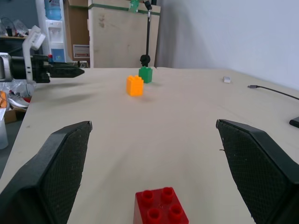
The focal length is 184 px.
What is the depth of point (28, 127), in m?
0.28
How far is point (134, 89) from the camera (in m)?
0.43
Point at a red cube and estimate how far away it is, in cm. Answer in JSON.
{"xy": [160, 210], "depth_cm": 13.2}
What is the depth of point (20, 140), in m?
0.25
